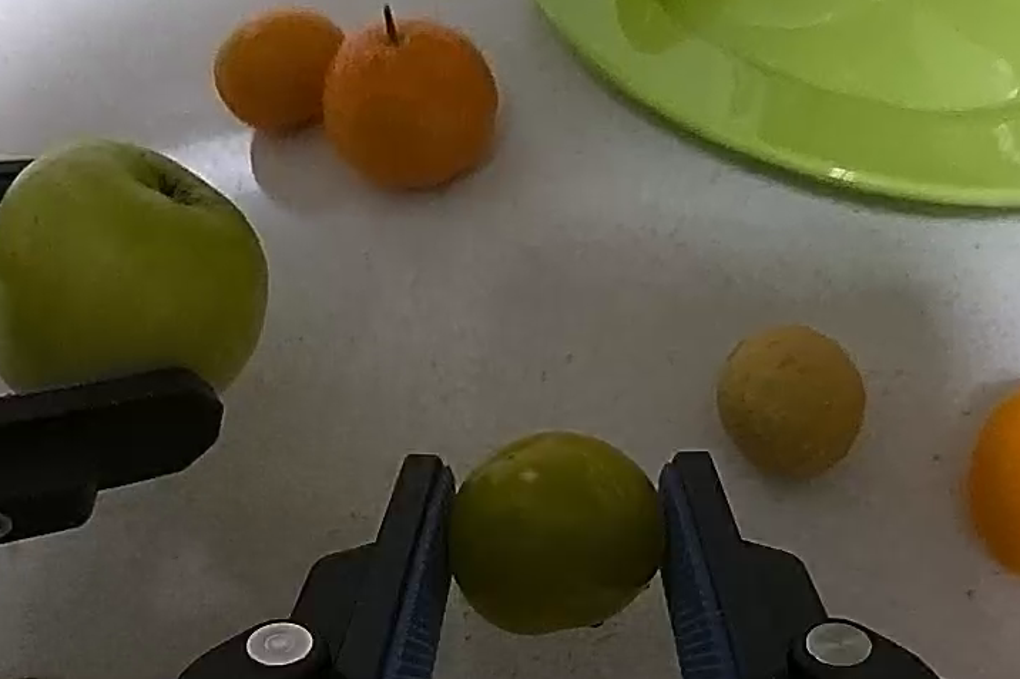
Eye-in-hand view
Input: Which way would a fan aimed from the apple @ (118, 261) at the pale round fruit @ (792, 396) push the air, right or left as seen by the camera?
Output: Right.
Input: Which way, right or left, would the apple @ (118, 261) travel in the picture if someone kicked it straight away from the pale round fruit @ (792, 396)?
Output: Left.
